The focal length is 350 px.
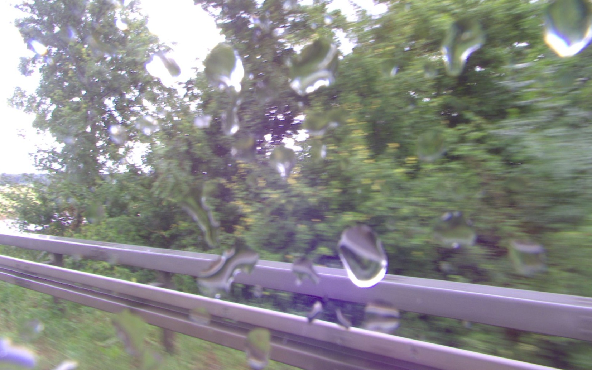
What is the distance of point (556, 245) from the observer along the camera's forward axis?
3179mm

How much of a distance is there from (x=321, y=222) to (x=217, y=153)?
303 cm

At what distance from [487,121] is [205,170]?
4.98m

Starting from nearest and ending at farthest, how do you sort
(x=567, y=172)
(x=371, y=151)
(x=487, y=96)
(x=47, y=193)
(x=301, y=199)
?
(x=567, y=172)
(x=301, y=199)
(x=371, y=151)
(x=487, y=96)
(x=47, y=193)

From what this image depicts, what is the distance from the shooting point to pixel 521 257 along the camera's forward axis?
13.2 ft

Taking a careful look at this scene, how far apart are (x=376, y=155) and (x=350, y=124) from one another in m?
0.89

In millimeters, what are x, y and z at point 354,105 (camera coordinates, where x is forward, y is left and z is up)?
(5050, -830, 1085)

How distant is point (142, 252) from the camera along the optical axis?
7.44 metres

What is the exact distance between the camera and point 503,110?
575cm

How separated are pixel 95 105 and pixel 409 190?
864cm

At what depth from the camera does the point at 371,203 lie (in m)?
4.75

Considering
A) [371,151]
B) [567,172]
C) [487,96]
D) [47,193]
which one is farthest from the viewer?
[47,193]

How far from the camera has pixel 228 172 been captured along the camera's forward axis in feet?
20.3

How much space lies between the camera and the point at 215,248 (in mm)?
6208

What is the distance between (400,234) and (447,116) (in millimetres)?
3532

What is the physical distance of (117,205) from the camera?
7649mm

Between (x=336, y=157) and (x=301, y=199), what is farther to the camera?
(x=336, y=157)

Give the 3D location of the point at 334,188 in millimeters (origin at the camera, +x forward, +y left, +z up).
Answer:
(4611, -500, -52)

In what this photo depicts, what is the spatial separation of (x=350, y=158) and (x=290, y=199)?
0.94 meters

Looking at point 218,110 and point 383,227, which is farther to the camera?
point 218,110

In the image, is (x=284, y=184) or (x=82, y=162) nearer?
(x=284, y=184)

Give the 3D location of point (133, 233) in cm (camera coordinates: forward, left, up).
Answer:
(671, 315, -91)

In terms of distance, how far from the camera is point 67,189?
7330 mm
